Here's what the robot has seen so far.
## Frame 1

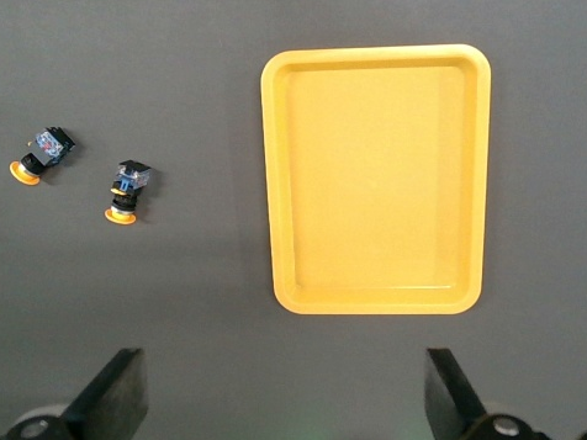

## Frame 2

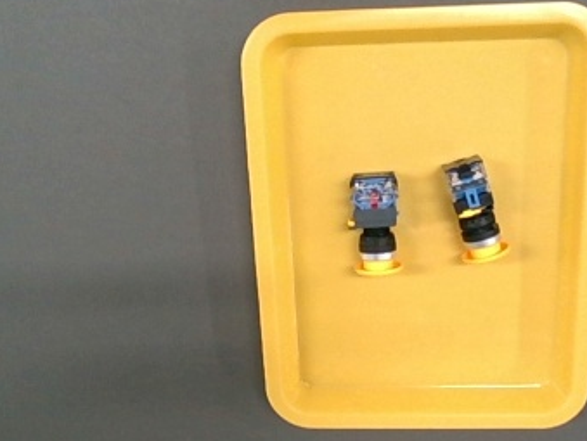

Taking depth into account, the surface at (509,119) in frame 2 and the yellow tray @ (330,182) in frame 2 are 148 millimetres apart.
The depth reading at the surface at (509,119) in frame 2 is 509 millimetres.
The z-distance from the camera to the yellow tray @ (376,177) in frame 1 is 602 millimetres.
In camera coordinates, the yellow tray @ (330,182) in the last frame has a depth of 539 millimetres.
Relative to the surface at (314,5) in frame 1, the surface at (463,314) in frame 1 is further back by 88 millimetres.
